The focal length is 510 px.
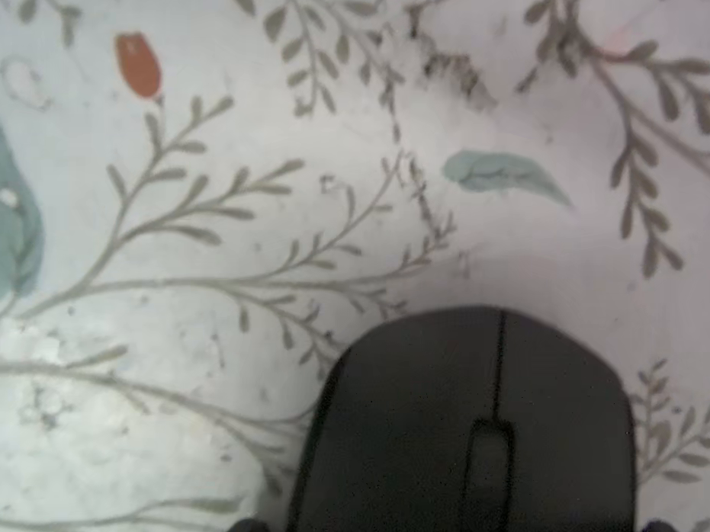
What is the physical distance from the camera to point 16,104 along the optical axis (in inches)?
3.69

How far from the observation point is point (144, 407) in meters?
0.10

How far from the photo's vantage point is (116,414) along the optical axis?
10.2 centimetres

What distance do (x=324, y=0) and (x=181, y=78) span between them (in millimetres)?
26

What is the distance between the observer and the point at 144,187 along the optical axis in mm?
95

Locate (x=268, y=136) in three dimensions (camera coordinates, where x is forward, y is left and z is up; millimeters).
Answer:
(92, 14, 21)

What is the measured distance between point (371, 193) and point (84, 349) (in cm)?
5.6

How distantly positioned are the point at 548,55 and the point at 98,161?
0.08m

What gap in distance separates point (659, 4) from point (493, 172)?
4.1cm

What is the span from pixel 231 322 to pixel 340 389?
23 millimetres

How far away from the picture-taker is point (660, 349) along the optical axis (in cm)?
9.4

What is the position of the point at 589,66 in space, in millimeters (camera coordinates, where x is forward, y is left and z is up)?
(86, -43, 34)

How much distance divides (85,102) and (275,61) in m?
0.03

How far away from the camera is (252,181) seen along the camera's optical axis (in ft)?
0.31

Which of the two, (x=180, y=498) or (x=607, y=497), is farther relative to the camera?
(x=180, y=498)

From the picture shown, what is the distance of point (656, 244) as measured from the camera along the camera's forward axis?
90 millimetres

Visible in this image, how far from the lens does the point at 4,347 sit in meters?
0.10

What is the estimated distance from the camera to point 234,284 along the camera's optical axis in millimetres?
97

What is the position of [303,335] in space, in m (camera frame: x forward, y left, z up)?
(0.098, 0.008, -0.012)

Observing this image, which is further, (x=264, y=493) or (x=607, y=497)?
(x=264, y=493)
